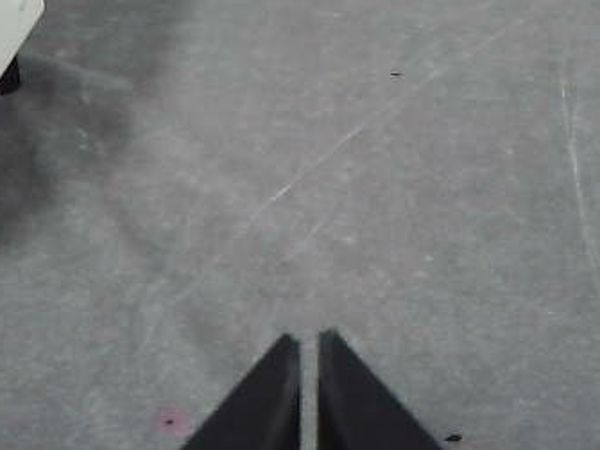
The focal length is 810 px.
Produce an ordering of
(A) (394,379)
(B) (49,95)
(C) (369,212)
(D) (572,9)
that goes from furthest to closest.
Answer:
(D) (572,9)
(B) (49,95)
(C) (369,212)
(A) (394,379)

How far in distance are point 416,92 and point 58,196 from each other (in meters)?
0.196

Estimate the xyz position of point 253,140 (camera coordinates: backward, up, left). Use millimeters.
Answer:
(-386, 41, 22)

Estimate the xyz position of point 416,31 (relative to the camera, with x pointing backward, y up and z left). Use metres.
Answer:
(-0.491, 0.120, -0.072)

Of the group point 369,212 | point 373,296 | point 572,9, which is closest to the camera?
point 373,296

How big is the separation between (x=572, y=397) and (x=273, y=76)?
241mm

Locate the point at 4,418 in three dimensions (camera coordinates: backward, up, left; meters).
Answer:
(-0.255, -0.059, 0.091)

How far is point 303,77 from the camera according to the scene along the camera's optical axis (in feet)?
1.437

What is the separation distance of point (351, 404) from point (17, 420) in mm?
187

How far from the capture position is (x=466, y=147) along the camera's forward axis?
388mm

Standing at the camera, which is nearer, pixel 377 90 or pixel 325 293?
pixel 325 293

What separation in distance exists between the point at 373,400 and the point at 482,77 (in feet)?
1.233

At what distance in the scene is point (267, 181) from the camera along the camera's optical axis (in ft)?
1.179

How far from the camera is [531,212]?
34.9 cm

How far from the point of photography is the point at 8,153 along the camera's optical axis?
1.208 feet

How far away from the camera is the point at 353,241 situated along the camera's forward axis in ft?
1.082

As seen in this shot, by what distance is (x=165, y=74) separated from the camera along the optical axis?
0.435 m

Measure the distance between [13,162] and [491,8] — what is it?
32.4 centimetres

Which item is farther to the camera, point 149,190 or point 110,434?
point 149,190

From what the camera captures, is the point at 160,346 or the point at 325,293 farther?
the point at 325,293

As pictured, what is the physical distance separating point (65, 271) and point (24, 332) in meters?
0.032

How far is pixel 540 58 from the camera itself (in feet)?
1.536

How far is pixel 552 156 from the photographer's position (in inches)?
15.15
